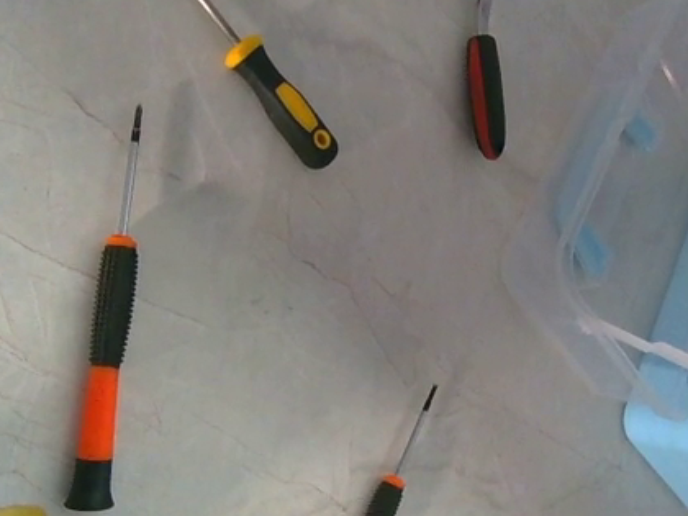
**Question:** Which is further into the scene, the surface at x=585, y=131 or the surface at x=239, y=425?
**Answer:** the surface at x=585, y=131

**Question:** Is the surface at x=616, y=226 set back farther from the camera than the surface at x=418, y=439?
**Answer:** yes

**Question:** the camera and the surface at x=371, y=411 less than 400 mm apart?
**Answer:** yes

